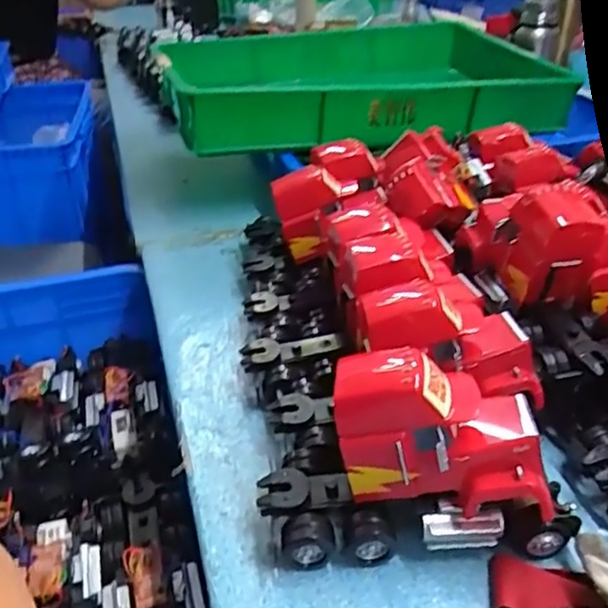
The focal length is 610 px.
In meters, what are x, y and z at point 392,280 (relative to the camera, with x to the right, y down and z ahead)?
(0.065, -0.017, 0.447)

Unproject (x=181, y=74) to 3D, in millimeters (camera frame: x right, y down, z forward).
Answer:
(-177, -331, 876)

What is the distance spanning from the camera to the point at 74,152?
1160mm

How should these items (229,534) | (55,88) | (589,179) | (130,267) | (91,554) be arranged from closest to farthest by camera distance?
(229,534) → (91,554) → (589,179) → (130,267) → (55,88)

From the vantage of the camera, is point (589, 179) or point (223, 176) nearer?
point (589, 179)

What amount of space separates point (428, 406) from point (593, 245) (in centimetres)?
21.3

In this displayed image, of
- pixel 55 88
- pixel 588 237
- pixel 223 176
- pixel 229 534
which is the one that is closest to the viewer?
pixel 229 534

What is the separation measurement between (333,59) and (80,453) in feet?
2.55

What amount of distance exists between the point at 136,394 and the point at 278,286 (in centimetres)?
19.6

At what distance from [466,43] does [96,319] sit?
707mm

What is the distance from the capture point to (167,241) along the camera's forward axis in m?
0.74

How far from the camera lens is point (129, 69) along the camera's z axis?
4.218ft

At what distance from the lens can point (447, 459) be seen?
35.2 centimetres

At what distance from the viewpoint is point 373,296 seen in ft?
1.42

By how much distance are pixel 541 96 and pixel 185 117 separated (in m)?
0.47

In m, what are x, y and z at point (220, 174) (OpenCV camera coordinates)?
(-0.118, -0.184, 0.861)

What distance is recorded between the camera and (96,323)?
0.73 m

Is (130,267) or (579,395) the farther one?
(130,267)

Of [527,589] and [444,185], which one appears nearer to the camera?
[527,589]

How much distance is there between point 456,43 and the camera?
3.318 ft

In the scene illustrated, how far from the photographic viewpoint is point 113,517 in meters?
0.54

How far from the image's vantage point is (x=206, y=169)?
862 millimetres

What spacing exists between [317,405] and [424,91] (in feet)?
1.58
